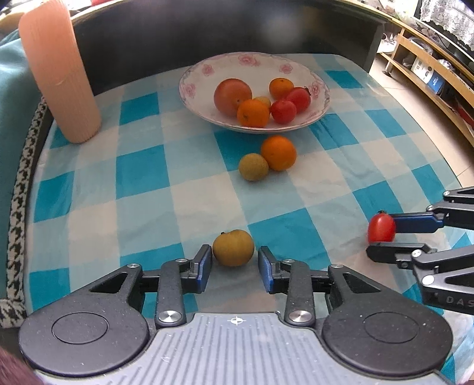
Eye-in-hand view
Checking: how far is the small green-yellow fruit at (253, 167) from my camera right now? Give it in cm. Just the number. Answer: 19.3
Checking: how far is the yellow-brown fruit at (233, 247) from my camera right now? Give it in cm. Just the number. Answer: 14.1
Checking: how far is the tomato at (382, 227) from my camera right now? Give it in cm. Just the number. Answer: 15.4
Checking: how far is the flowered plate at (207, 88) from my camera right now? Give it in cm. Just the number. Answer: 26.2
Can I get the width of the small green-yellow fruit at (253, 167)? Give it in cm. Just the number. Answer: 2.7
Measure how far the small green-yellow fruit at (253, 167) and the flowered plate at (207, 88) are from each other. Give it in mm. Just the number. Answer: 145
